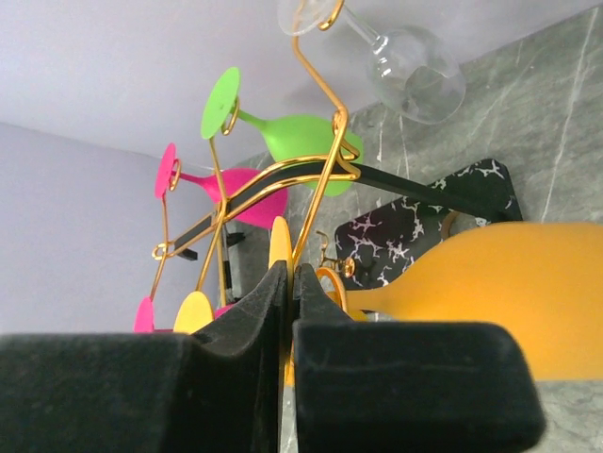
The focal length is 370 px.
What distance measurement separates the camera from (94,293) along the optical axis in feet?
2.552

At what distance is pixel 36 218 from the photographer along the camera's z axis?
28.60 inches

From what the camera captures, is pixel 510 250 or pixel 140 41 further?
pixel 140 41

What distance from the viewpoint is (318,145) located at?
0.401 meters

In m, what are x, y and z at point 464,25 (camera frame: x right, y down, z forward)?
(0.173, -0.219, 0.405)

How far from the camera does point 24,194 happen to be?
2.359 feet

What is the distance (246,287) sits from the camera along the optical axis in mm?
805

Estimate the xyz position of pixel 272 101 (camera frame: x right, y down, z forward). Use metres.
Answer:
(-0.059, -0.201, 0.610)

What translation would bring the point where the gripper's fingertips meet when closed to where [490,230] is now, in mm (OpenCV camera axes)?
(90, -14, 27)

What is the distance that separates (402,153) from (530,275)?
1.292ft

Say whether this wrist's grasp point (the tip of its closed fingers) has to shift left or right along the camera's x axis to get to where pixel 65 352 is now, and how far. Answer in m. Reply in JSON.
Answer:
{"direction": "left", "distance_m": 0.018}

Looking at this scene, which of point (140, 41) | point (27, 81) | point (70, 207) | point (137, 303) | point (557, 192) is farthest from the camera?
point (137, 303)

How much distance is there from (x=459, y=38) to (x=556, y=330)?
387mm

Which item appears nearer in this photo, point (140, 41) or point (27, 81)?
point (140, 41)

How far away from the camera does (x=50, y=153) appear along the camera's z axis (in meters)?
0.752

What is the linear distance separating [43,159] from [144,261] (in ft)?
0.953

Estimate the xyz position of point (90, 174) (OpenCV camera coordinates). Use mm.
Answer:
(-470, -107, 794)

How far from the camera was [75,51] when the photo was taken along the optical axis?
490 millimetres

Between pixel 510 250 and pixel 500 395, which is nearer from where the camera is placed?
pixel 500 395

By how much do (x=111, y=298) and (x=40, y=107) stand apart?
15.72 inches

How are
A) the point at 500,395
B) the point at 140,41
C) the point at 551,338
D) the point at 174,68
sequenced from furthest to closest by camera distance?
1. the point at 174,68
2. the point at 140,41
3. the point at 551,338
4. the point at 500,395

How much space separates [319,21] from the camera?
23.9 centimetres

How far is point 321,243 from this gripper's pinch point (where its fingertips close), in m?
0.479

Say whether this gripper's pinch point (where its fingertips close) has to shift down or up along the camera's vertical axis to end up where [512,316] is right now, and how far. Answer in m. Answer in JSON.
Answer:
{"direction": "down", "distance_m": 0.022}

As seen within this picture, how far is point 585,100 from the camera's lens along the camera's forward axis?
36.2 cm

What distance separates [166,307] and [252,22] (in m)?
0.670

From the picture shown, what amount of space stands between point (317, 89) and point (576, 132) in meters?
0.343
